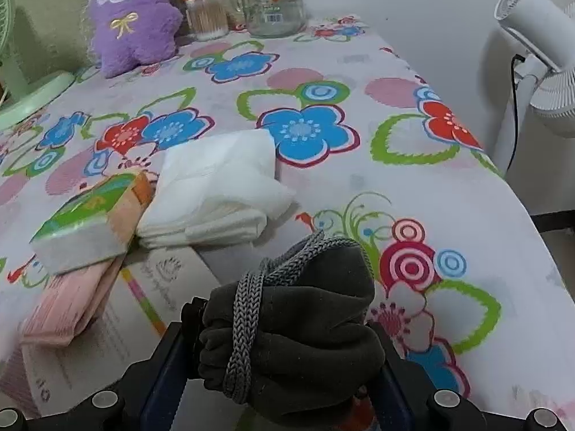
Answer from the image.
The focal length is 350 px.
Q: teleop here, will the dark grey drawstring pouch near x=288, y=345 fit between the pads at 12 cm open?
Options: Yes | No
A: Yes
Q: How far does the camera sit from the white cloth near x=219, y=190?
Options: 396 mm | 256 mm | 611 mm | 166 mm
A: 166 mm
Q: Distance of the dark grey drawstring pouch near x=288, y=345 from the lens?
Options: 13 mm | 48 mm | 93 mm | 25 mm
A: 93 mm
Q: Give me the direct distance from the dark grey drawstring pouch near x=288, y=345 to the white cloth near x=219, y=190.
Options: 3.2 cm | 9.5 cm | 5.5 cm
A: 9.5 cm
